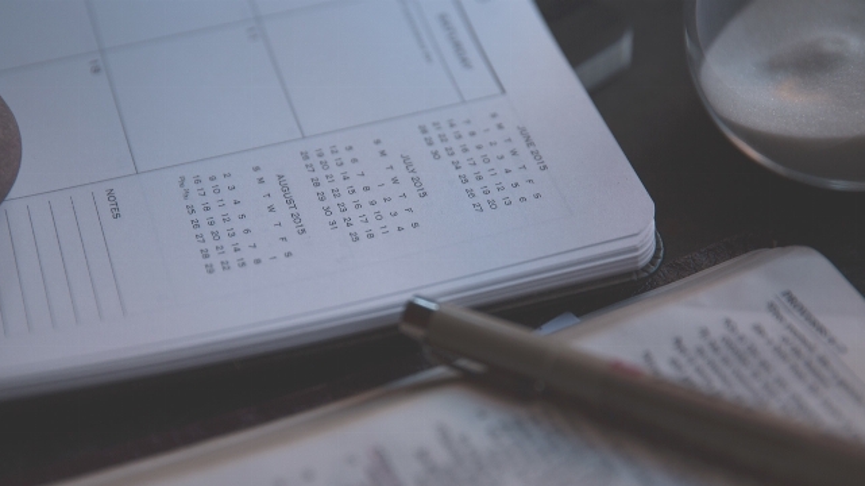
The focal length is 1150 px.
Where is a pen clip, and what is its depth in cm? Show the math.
Location: (485, 373)
Edges: (423, 350), (544, 393)
Size in the image = √((544 − 423)² + (393 − 350)²) = 128 px
True size ≈ 2.7 cm
Distance from the camera = focal length × true size / size in the image = 1150 × 2.7 / 128 = 24.3 cm
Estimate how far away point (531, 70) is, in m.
0.30
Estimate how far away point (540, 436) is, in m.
0.23
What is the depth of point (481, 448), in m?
0.23
